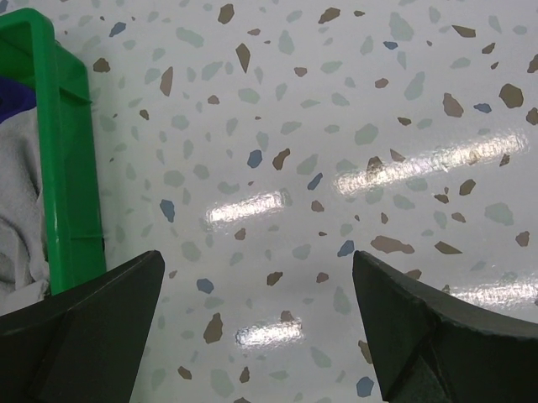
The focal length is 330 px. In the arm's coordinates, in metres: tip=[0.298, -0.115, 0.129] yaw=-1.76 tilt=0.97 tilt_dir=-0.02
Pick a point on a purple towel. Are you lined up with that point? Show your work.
Purple towel: pixel (18, 96)
Going straight down, the gripper lands at: (296, 250)
Offset right in the picture ~ -0.261 m
Offset up in the picture ~ 0.142 m
Picture right, in the arm's axes = (cos(yaw), sin(yaw)) = (cos(-1.76), sin(-1.76)) = (-0.188, -0.982)
Picture up, in the arm's axes = (-sin(yaw), cos(yaw)) = (0.982, -0.188)
Move = offset right * picture right + offset up * picture up = -0.261 * (-0.188, -0.982) + 0.142 * (0.982, -0.188) = (0.189, 0.230) m
Target = tip + move = (0.298, -0.115) + (0.189, 0.230) = (0.487, 0.115) m
Length of the move = sqrt(0.189**2 + 0.230**2) = 0.298 m
Lined up (within 0.02 m)? 0.298 >= 0.02, so no
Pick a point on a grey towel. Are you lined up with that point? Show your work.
Grey towel: pixel (23, 264)
Going straight down, the gripper lands at: (296, 250)
Offset right in the picture ~ -0.215 m
Offset up in the picture ~ -0.013 m
Picture right, in the arm's axes = (cos(yaw), sin(yaw)) = (cos(-1.76), sin(-1.76)) = (-0.188, -0.982)
Picture up, in the arm's axes = (-sin(yaw), cos(yaw)) = (0.982, -0.188)
Move = offset right * picture right + offset up * picture up = -0.215 * (-0.188, -0.982) + (-0.013) * (0.982, -0.188) = (0.028, 0.214) m
Target = tip + move = (0.298, -0.115) + (0.028, 0.214) = (0.326, 0.099) m
Length of the move = sqrt(0.028**2 + 0.214**2) = 0.216 m
Lined up (within 0.02 m)? 0.216 >= 0.02, so no
